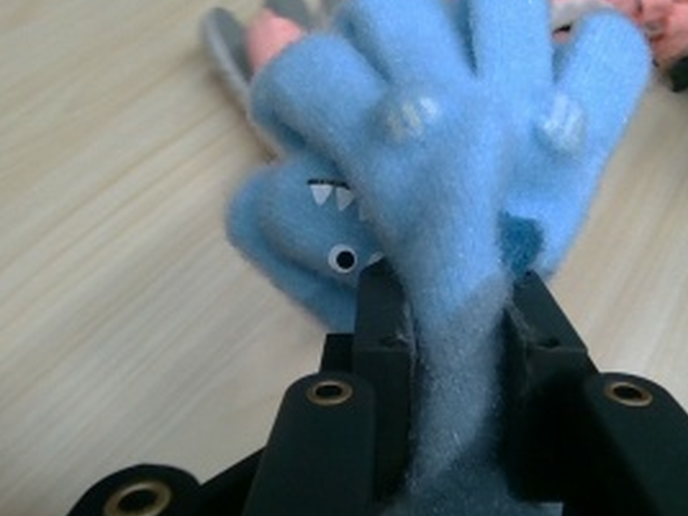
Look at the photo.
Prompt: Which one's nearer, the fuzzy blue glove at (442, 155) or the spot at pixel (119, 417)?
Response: the fuzzy blue glove at (442, 155)

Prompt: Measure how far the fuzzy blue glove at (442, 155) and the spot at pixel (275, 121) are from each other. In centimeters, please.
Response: 4.2 cm

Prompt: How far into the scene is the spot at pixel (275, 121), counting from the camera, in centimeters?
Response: 11.9 cm

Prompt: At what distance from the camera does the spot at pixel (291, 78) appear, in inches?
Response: 4.3 in

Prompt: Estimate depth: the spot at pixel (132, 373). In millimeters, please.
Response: 240 mm

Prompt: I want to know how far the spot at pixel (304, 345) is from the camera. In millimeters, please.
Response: 252 mm

